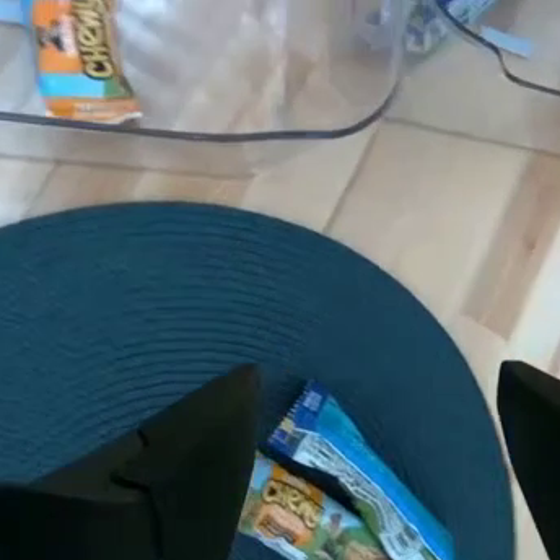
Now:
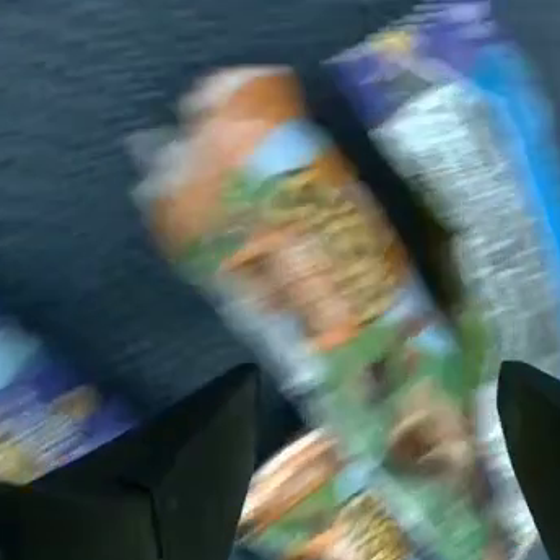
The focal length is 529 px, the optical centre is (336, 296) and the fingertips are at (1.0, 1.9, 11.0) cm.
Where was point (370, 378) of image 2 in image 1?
[326, 552]
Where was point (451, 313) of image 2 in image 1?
[351, 507]
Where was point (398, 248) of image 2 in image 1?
[316, 491]
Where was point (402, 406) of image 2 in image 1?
[347, 556]
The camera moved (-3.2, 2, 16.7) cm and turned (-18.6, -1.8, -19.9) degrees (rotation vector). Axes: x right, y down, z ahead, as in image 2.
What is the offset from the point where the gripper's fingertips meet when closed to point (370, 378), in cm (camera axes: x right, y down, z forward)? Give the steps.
Same point in image 1: (326, 552)
Lens distortion: small
Corrected for the turn = (326, 552) rotated by (18.6, 1.8, 19.9) degrees = (292, 352)
Disparity in x = 292 - 370 = -78 px
Pixels from centre = 292 - 336 = -44 px
Depth = (focal length * move right - pixels from centre * move ahead) / disparity = (529 * (-3.2) - (-44) * 16.7) / (-78) = (-1692.8 - (-734.8)) / (-78) = -958 / (-78) = 12.3 cm
Right of the camera = (x - centre x) * depth / focal length = (370 - 336) * 12.3 / 529 = 0.8 cm
Down from the camera = (y - centre y) * depth / focal length = (378 - 296) * 12.3 / 529 = 1.9 cm
From the fingertips = (right, down, depth) - fingertips = (0.8, 1.9, 12.3) - (1.0, 1.9, 11.0) = (-0.2, 0.0, 1.3) cm
Is that point where the fingertips would close? maybe
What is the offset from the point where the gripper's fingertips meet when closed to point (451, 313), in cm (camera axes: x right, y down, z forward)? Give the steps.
Same point in image 1: (351, 507)
Lens distortion: small
Corrected for the turn = (351, 507) rotated by (18.6, 1.8, 19.9) degrees = (327, 324)
Disparity in x = 327 - 451 = -124 px
Pixels from centre = 327 - 336 = -9 px
Depth = (focal length * move right - pixels from centre * move ahead) / disparity = (529 * (-3.2) - (-9) * 16.7) / (-124) = (-1692.8 - (-150.3)) / (-124) = -1542.5 / (-124) = 12.4 cm
Right of the camera = (x - centre x) * depth / focal length = (451 - 336) * 12.4 / 529 = 2.7 cm
Down from the camera = (y - centre y) * depth / focal length = (313 - 296) * 12.4 / 529 = 0.4 cm
From the fingertips = (right, down, depth) - fingertips = (2.7, 0.4, 12.4) - (1.0, 1.9, 11.0) = (1.7, -1.5, 1.4) cm
Is that point where the fingertips would close? no
